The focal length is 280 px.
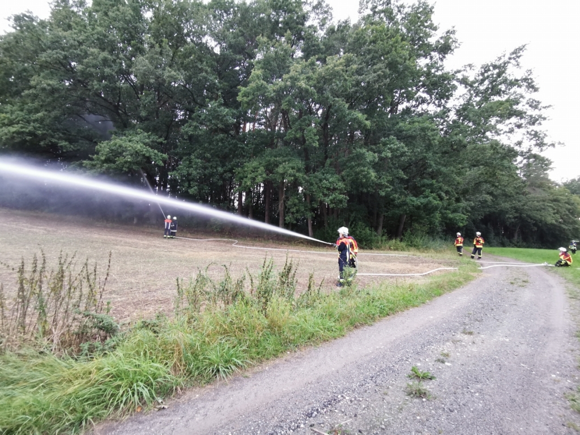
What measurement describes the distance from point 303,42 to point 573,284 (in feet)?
71.2

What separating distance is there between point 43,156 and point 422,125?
30.4 m

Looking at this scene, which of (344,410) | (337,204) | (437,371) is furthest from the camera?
(337,204)

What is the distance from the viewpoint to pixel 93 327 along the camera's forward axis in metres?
3.30

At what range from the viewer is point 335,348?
3783mm

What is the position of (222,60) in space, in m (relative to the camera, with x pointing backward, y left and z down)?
(-23.09, 5.52, -12.77)

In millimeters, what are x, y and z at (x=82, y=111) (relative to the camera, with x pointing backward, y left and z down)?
(-24219, 17709, -9036)

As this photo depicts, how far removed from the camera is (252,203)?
26.2 m

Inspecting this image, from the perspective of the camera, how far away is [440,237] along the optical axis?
27.5 meters

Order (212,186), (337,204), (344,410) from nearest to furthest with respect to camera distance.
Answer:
(344,410)
(337,204)
(212,186)

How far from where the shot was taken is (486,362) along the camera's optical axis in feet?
11.4

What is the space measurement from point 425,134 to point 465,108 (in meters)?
6.39

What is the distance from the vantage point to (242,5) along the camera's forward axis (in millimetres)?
22109

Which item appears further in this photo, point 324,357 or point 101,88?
point 101,88

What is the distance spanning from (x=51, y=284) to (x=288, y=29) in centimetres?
2347

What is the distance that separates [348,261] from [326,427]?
514 centimetres

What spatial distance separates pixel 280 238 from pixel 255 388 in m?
19.3

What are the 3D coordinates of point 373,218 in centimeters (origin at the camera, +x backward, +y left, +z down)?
(-2609, -770, 13)

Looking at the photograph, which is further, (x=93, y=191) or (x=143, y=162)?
(x=93, y=191)

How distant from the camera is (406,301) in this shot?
5836 millimetres

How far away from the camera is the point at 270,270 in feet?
15.3

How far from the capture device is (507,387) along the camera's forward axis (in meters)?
2.93

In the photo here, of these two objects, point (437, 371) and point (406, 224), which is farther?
point (406, 224)
